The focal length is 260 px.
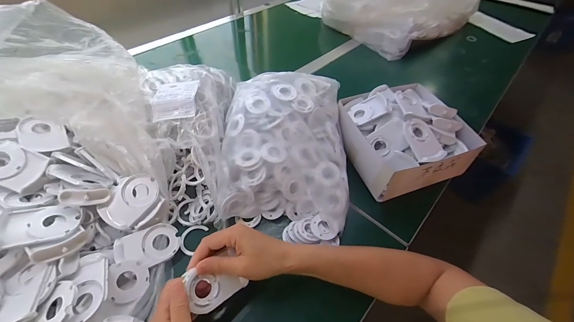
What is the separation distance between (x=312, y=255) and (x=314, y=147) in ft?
0.626

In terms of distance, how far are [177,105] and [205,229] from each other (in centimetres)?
21.7

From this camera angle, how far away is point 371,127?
1.644 ft

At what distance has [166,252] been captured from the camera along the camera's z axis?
1.297 feet

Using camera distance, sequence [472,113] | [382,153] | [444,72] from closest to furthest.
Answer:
[382,153] < [472,113] < [444,72]

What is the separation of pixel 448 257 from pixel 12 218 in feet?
6.700

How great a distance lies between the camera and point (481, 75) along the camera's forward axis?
2.507 feet

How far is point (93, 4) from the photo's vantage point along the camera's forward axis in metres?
1.497

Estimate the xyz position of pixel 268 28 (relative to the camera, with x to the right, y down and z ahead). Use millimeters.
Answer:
(-169, -1236, 2453)

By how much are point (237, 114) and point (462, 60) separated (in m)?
0.821

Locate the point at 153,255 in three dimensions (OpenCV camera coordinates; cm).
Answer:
(-19.8, 14.0, 38.9)

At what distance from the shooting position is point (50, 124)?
439 mm

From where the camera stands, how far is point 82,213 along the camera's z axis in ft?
1.228

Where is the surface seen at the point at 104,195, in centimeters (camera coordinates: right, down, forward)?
(-26.6, 5.0, 38.4)

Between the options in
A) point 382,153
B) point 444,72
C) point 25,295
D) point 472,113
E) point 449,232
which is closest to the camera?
point 25,295

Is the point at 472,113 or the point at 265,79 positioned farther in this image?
the point at 472,113

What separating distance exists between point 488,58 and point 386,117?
1.853 feet

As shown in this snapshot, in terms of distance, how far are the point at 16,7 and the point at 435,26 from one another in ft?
3.312

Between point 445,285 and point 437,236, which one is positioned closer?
point 445,285

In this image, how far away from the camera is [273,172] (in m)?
0.439

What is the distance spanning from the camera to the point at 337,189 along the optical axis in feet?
1.422

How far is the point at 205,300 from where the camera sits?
32.4 centimetres
